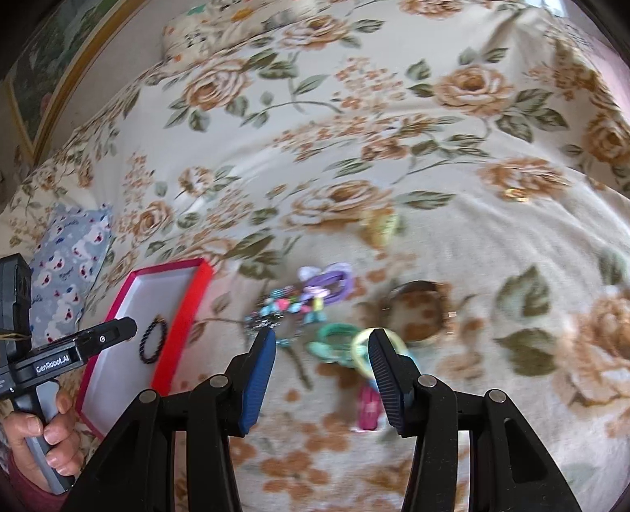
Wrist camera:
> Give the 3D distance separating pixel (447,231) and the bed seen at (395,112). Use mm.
My estimate is 332 millimetres.
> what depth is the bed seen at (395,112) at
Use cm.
Its depth is about 42.2 centimetres.
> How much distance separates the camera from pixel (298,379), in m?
About 0.175 metres from the camera.
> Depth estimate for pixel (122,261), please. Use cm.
Estimated at 54.4 centimetres.
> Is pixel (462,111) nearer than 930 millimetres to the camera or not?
yes
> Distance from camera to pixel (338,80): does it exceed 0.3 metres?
yes
